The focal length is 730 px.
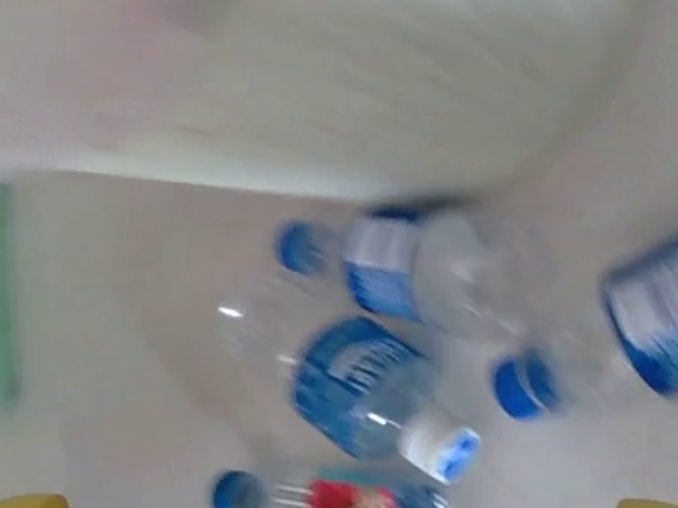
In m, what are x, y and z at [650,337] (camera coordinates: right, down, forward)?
(0.114, 0.031, 0.267)

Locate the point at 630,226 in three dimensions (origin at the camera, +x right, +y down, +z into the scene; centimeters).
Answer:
(13.1, -1.3, 33.1)

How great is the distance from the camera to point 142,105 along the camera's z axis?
0.19 metres

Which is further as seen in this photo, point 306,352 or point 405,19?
point 306,352

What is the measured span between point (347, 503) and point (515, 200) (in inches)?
6.83

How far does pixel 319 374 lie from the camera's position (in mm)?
364

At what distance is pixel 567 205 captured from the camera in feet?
1.15

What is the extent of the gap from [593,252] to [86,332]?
450mm

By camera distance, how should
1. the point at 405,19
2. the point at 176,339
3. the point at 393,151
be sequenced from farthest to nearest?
the point at 176,339 > the point at 393,151 > the point at 405,19

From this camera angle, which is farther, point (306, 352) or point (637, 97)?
point (306, 352)

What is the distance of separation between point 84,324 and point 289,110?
0.47 m

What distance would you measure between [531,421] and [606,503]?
4.9 centimetres

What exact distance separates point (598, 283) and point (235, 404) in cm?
26.3

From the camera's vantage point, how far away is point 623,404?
326 millimetres

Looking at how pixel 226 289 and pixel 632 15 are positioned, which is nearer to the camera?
pixel 632 15

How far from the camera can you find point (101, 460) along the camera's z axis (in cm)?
59.9

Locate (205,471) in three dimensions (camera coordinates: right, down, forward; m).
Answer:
(-0.094, 0.154, 0.512)

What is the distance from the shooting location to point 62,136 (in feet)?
0.57

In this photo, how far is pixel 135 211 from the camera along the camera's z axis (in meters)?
0.60

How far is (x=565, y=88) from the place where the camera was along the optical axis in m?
0.32

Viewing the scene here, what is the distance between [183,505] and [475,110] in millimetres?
375

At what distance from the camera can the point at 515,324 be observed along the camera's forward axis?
328 mm

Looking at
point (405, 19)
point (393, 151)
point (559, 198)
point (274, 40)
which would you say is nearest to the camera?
point (274, 40)
